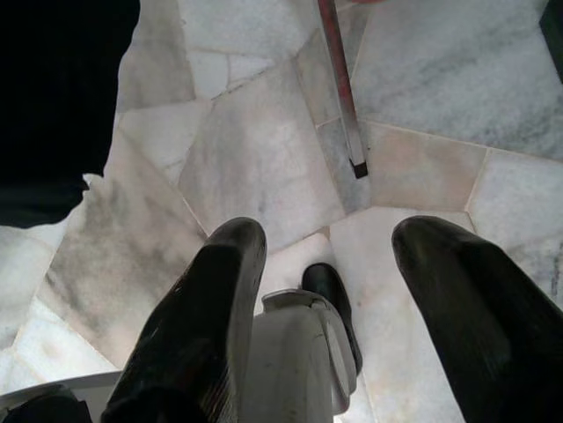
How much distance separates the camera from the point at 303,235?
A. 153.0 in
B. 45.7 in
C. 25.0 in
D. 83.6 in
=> C. 25.0 in
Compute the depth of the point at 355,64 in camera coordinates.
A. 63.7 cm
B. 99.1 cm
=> A. 63.7 cm
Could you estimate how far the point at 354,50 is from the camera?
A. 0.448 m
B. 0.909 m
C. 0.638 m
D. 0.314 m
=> C. 0.638 m
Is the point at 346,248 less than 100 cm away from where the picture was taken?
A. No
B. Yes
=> B. Yes
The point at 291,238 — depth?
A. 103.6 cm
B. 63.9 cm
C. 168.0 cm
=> B. 63.9 cm
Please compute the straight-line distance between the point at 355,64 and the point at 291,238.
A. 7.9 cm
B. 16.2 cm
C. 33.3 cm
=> C. 33.3 cm
